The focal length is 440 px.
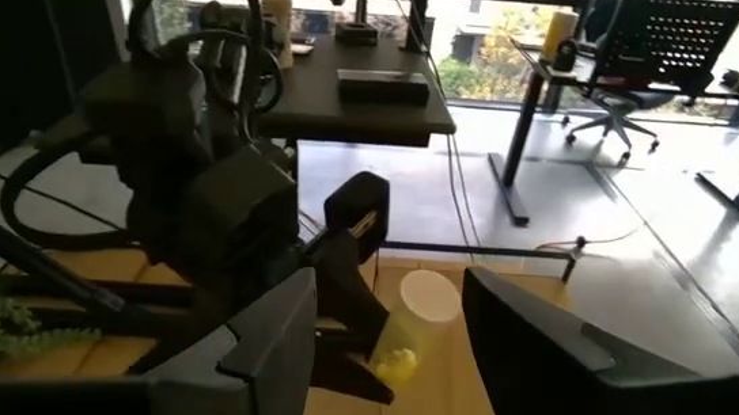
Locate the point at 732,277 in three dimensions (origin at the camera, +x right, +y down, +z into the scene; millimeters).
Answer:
(1719, 332, 2117)

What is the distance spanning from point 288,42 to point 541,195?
6.666ft

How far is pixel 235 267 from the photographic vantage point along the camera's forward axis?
0.722 feet

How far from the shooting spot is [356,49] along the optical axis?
115.7 cm

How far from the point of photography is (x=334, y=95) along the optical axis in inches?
34.37

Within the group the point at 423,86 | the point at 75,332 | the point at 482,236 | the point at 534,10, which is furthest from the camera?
the point at 534,10

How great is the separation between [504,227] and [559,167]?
876 mm

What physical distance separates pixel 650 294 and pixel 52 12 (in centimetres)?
334.2

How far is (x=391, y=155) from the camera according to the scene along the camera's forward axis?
285.9cm

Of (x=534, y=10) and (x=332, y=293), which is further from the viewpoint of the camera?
(x=534, y=10)

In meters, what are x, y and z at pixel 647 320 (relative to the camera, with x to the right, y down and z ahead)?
(1.142, 0.467, 1.831)

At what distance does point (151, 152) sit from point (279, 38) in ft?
2.65

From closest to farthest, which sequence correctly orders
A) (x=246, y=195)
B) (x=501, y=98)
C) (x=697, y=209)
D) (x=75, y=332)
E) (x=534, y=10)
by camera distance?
(x=246, y=195), (x=75, y=332), (x=697, y=209), (x=534, y=10), (x=501, y=98)

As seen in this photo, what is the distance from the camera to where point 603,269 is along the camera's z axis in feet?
6.86

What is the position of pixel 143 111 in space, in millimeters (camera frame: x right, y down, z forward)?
(-108, -46, 205)

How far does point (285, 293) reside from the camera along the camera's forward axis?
8.7 centimetres

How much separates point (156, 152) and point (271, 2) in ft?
2.52

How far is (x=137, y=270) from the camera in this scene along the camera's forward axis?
0.62 metres

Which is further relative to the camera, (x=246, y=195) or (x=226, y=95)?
(x=226, y=95)

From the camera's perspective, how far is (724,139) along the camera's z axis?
3.40 m

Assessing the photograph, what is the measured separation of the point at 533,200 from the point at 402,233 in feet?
2.85

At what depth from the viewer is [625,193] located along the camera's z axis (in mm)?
2703
